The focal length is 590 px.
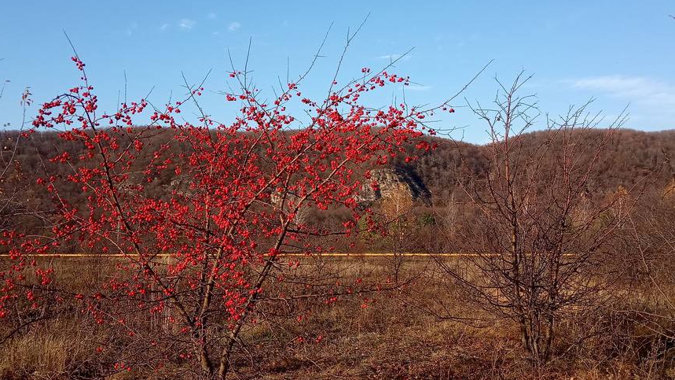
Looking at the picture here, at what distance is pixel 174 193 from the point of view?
235 inches

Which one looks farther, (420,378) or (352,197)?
(420,378)

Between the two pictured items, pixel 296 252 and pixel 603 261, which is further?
pixel 603 261

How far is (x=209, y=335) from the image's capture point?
547 centimetres

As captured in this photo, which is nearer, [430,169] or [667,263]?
[667,263]

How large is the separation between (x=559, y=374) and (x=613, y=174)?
3.06 m

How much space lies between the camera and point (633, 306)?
25.9 ft

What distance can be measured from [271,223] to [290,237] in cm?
23

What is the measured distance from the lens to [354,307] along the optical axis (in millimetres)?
10405

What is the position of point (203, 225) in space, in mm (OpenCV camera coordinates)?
(-1325, 349, 5870)

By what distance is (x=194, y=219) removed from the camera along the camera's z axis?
5941 mm

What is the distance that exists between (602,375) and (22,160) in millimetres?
22544

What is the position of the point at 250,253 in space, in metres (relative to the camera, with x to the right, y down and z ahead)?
(-0.78, 0.57, 5.29)

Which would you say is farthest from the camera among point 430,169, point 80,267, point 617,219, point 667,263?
point 430,169

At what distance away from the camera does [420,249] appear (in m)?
11.9

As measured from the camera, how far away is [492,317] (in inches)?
339

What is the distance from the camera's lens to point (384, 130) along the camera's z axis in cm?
527

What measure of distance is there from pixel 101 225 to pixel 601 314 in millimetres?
5642

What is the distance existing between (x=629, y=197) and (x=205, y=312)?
4.86m

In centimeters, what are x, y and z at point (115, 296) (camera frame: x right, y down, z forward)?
(-208, 99, 559)

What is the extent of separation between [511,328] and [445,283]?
7.23ft

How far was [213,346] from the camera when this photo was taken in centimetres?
596

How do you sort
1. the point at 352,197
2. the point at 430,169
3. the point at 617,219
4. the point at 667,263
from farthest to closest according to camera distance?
the point at 430,169, the point at 667,263, the point at 617,219, the point at 352,197
